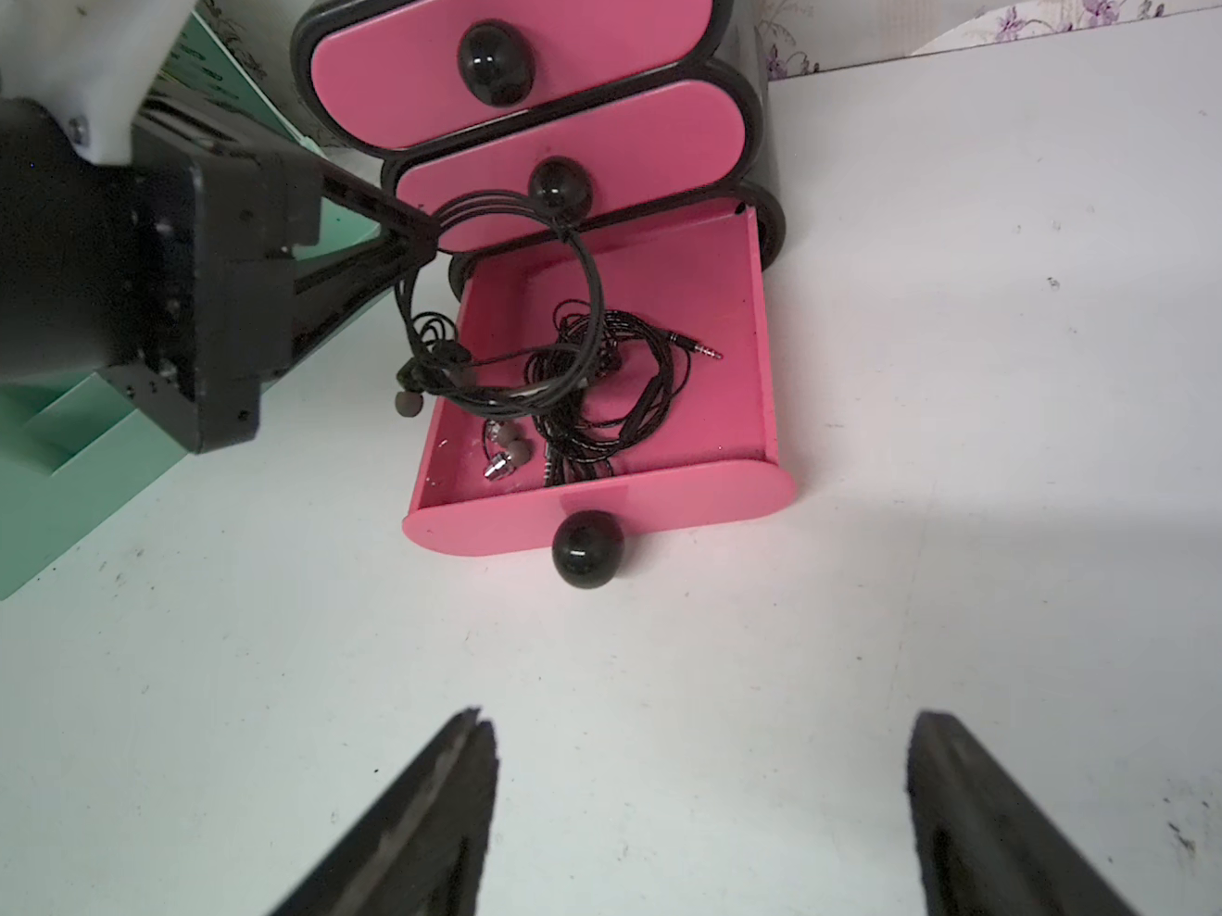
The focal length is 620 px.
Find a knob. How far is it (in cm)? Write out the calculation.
Position in the image: (495, 56)
Edge pixels: (470, 91), (523, 38)
Span in the image = √((523 - 470)² + (91 - 38)²) = 75 px
Actual span ≈ 2.9 cm
Distance = focal length × actual span / span in the image = 620 × 2.9 / 75 = 24.0 cm
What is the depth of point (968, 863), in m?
0.075
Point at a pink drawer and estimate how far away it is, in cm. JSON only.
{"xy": [606, 3], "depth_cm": 24.9}
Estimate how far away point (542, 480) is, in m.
0.315
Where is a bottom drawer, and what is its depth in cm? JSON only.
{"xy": [705, 473], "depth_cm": 25.2}
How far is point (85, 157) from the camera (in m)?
0.134
